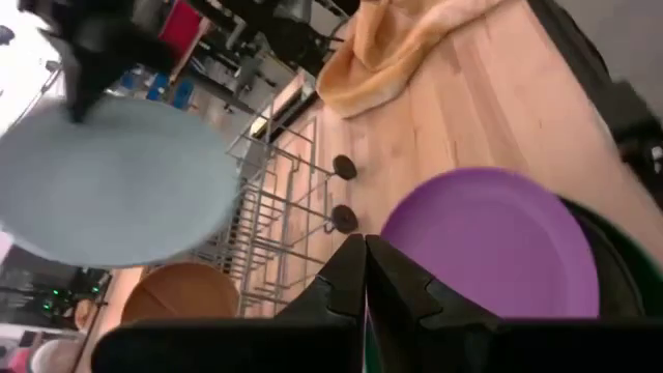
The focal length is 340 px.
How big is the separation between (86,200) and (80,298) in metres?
3.212

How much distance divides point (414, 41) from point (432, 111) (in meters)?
0.134

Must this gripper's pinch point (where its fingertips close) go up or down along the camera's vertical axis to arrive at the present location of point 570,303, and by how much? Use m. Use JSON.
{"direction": "down", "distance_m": 0.059}

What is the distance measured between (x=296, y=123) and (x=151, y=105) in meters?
0.481

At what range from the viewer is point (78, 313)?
261.8cm

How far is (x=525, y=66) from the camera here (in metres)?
0.371

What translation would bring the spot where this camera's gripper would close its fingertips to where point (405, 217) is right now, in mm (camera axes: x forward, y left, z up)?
(246, -65, -10)

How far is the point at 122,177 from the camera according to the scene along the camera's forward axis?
29.0 cm

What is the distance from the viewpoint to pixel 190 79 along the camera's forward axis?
3.255 m

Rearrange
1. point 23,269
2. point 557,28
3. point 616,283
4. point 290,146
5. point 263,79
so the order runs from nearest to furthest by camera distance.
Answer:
point 616,283 → point 557,28 → point 290,146 → point 23,269 → point 263,79

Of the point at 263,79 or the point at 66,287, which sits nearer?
the point at 66,287

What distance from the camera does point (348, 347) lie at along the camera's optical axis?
0.035 meters

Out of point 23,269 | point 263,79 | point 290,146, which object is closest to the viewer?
point 290,146

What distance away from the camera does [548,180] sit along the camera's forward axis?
30.7cm

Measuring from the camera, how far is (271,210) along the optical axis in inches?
27.88

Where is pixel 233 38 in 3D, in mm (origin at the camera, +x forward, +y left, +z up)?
(1173, 355, 530)

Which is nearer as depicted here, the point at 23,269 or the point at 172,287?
the point at 172,287

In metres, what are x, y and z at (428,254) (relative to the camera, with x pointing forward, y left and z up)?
(0.339, -0.095, -0.066)

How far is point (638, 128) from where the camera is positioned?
8.85 inches

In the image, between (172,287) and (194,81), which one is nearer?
(172,287)

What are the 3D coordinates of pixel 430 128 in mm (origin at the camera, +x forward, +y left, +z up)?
(453, -130, 82)

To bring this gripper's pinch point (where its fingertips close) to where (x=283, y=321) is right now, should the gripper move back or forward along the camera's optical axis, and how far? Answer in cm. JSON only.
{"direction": "back", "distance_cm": 7.5}

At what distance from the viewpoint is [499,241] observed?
29.0 cm

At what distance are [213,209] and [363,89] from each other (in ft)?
1.228

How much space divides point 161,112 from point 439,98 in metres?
0.345

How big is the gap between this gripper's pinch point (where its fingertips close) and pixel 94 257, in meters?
0.210

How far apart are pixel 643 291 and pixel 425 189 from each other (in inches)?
7.17
